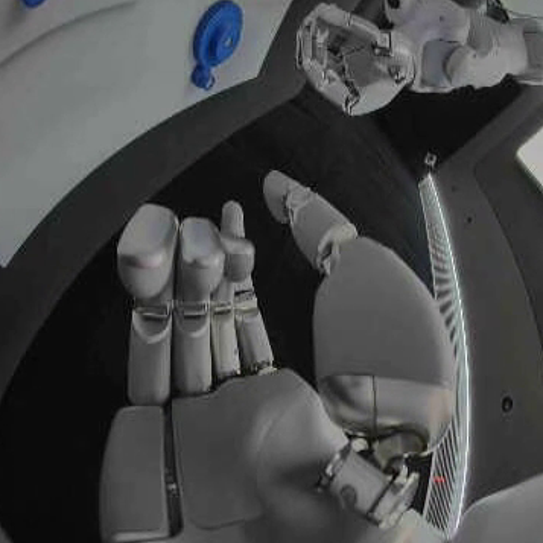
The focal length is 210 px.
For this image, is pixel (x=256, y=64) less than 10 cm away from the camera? No.
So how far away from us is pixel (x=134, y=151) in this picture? Roughly 16.9 cm.
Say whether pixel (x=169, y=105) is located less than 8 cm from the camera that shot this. No.
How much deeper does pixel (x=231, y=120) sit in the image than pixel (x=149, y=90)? Roughly 21.4 cm.
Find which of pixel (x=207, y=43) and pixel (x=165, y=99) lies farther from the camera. Pixel (x=165, y=99).
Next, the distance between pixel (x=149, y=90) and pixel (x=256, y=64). Roughly 20.1 cm.
